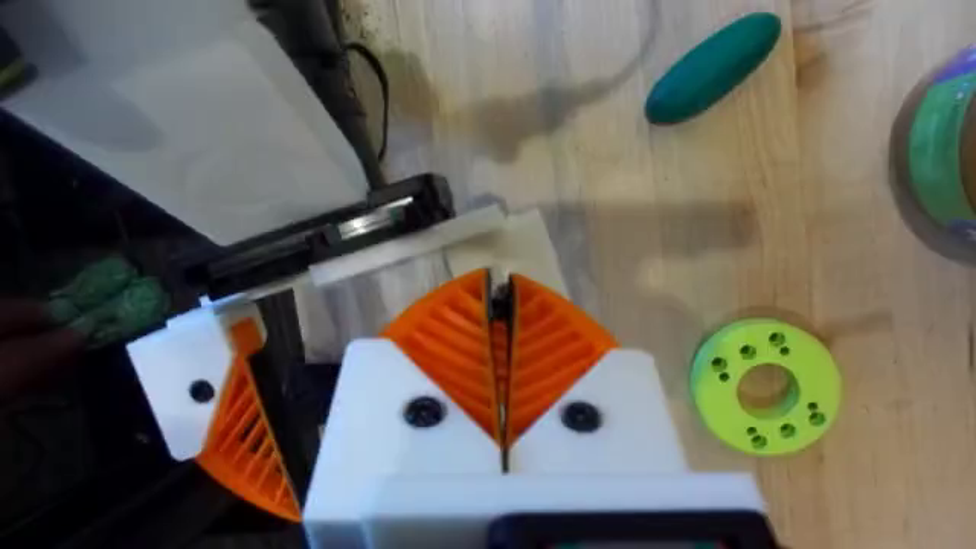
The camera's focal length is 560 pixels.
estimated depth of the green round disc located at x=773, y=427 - 35.6 cm
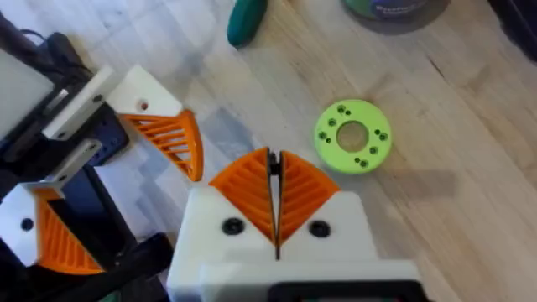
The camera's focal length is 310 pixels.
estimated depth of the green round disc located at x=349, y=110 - 36.3 cm
